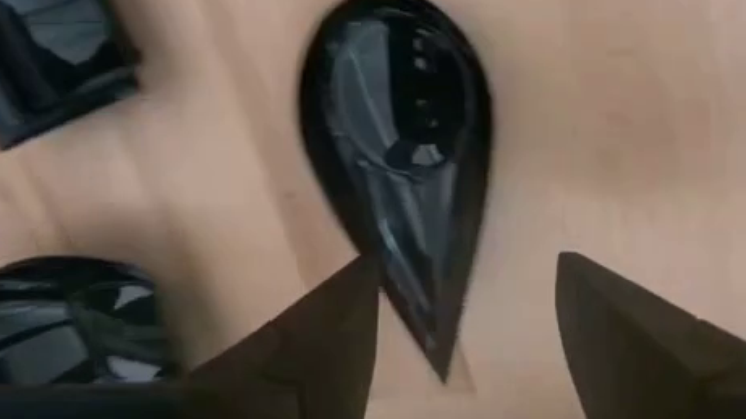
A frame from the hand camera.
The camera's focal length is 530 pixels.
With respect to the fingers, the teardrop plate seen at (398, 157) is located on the left.
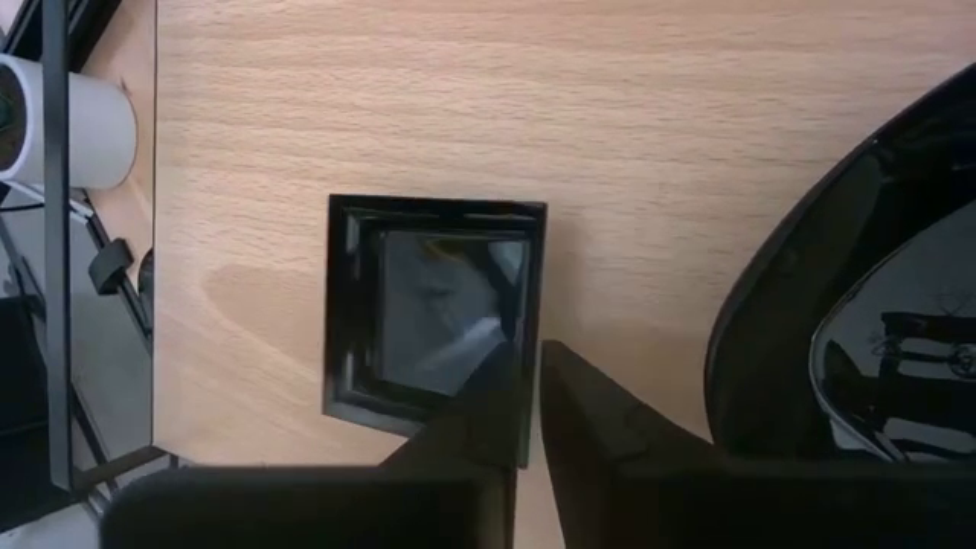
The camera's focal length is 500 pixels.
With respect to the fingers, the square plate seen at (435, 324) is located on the left.
